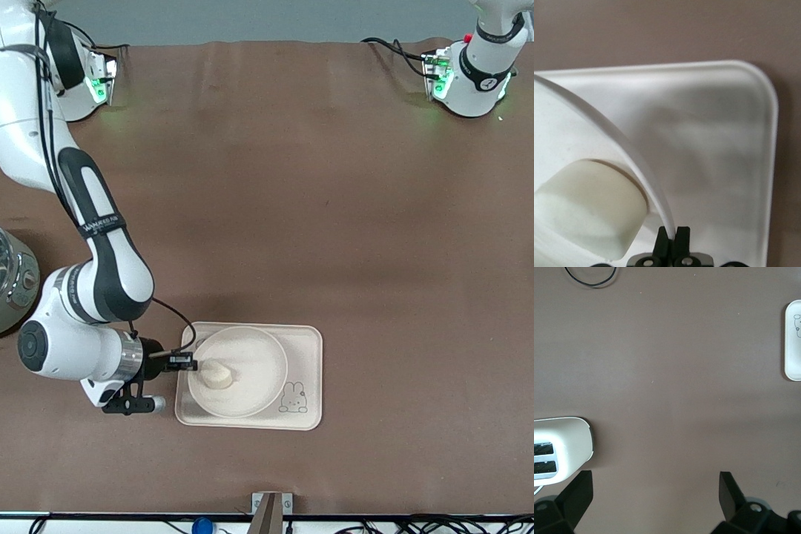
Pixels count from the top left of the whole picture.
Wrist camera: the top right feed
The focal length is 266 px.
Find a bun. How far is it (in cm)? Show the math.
Location: (587, 199)
Edges: (550, 178), (638, 231)
Size in the image = sqrt((638 - 550)^2 + (231 - 178)^2) = 103 px
Actual size: about 6.4 cm
Depth = focal length * actual size / size in the image = 266 * 6.4 / 103 = 16.5 cm
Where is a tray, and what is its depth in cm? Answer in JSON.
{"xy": [724, 151], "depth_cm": 20.7}
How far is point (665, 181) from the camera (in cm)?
23.8
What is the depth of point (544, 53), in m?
0.296
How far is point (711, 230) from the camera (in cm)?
22.4
